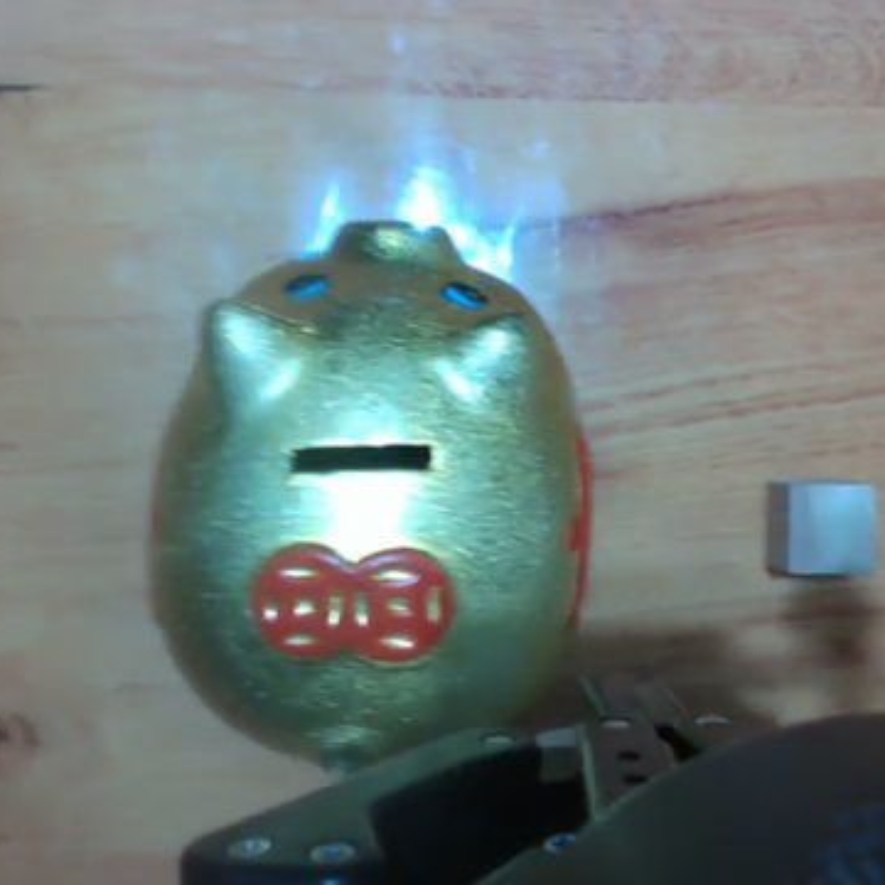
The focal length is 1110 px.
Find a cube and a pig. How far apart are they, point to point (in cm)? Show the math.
Cube: pixel (822, 532), depth ~ 36.7 cm
Pig: pixel (367, 532), depth ~ 27.8 cm
Offset across the image ~ 14.5 cm
Depth offset = 36.7 - 27.8 = 8.9 cm
Total distance = sqrt(offset across the image**2 + depth offset**2) = sqrt(14.5**2 + 8.9**2) = 17.0 cm
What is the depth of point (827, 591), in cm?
39.9
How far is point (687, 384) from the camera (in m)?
0.398
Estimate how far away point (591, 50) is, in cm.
39.6
